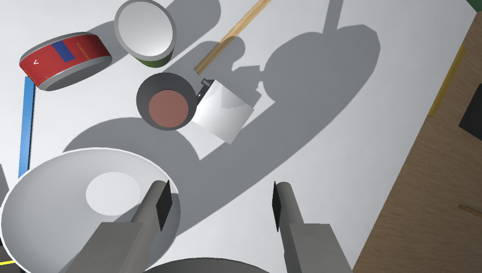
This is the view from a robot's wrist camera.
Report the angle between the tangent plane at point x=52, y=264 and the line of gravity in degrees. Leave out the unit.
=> 32
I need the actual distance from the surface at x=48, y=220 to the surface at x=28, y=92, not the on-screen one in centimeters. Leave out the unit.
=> 17.2
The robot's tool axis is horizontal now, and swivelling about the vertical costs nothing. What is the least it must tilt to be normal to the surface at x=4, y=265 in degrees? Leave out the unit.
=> 90
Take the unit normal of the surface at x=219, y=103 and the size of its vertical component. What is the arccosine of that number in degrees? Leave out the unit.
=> 0
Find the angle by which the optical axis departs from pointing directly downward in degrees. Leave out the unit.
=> 24
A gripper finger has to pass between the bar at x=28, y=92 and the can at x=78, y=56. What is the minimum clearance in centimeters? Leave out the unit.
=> 2.6
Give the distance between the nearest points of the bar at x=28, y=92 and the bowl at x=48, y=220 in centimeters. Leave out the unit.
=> 4.8
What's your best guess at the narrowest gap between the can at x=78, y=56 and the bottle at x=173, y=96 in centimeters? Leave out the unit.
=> 4.7
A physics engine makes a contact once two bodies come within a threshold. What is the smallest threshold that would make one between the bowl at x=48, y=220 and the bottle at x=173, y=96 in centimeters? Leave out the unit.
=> 5.0
